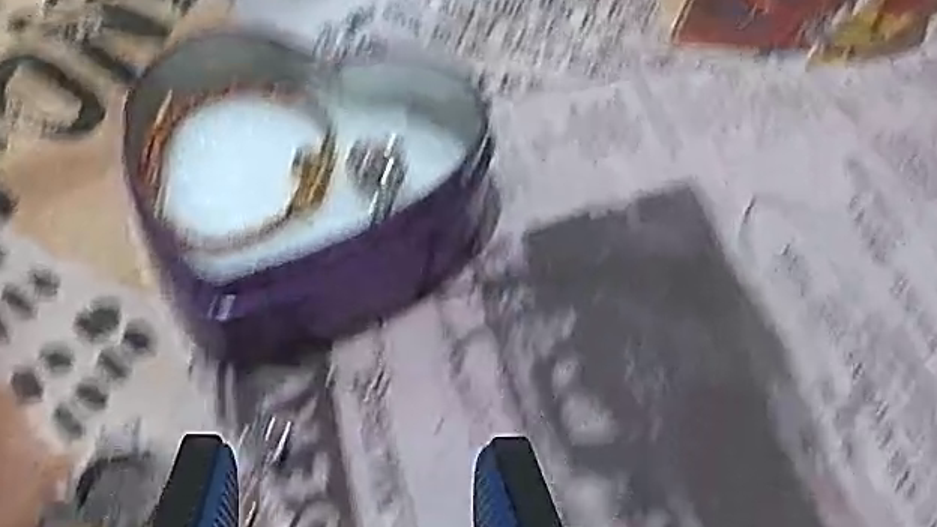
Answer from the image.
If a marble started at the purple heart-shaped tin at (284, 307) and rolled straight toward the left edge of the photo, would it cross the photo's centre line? No.
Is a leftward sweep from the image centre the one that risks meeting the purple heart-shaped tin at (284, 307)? Yes.
